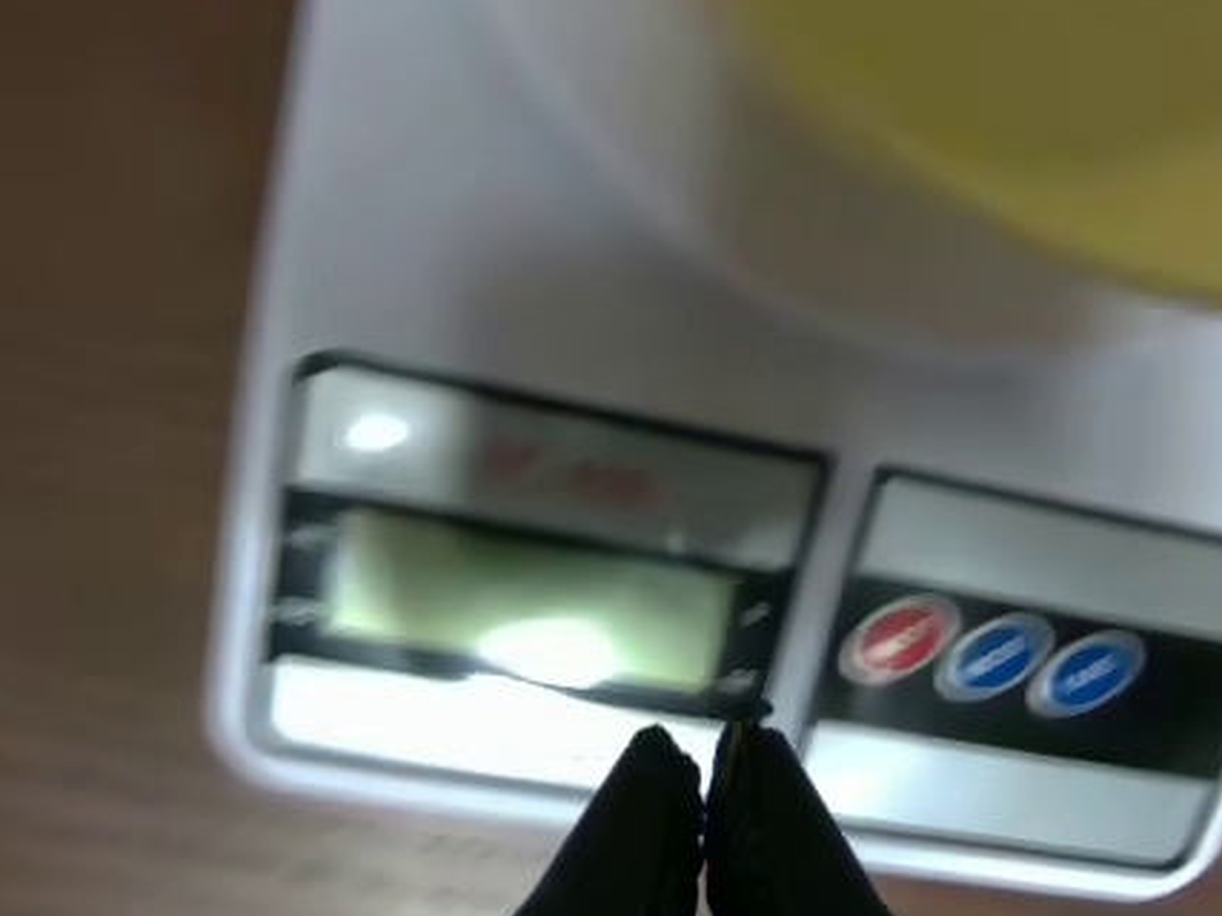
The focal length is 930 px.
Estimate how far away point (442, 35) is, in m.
0.106
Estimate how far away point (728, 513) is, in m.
0.121
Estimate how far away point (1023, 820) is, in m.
0.139
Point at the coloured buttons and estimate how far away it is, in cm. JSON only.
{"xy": [991, 654], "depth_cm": 13.0}
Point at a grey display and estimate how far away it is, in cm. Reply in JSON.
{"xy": [539, 599], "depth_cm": 12.2}
